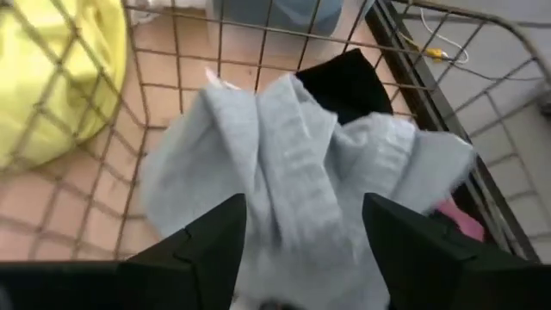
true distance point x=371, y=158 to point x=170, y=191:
0.113 metres.
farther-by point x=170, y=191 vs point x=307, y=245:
0.067 metres.
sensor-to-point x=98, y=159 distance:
0.212 metres.
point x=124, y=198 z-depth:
0.204 metres.
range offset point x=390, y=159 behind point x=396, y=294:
0.043 metres.
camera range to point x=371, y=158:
0.125 metres.
